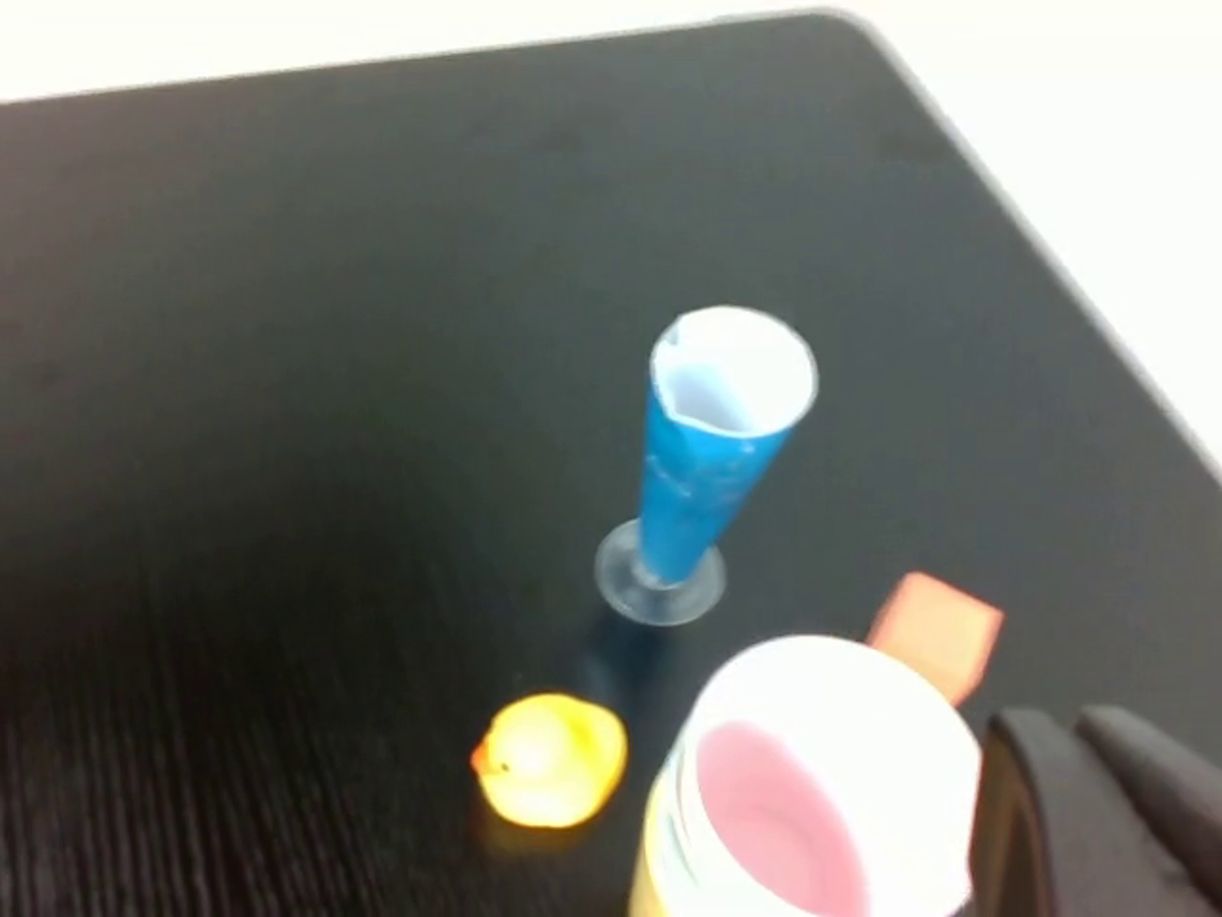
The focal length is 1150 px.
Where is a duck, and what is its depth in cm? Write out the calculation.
Pixel: (548, 763)
Edge pixels: (518, 823), (579, 699)
Span in pixels = sqrt((579 - 518)^2 + (823 - 699)^2) = 138 px
True span ≈ 4.8 cm
Distance from the camera = focal length * true span / span in pixels = 1150 * 4.8 / 138 = 40.0 cm
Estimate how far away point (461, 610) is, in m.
0.453
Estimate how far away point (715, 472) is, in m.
0.361
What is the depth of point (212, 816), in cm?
39.1
